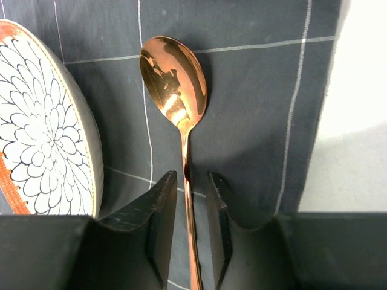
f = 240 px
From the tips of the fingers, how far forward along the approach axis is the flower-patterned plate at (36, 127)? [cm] 9.2cm
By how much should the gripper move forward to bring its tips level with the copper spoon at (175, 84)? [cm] 2.4cm
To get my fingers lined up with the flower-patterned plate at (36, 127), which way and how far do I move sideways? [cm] Left: 16.3cm
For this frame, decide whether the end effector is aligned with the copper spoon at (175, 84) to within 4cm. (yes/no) No
